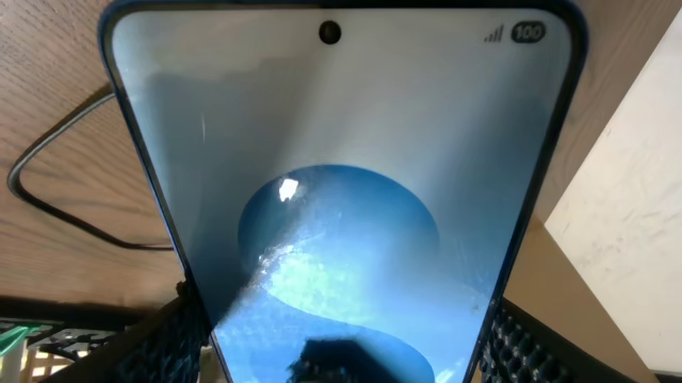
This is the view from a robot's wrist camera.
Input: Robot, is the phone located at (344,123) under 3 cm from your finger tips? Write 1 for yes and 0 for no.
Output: 0
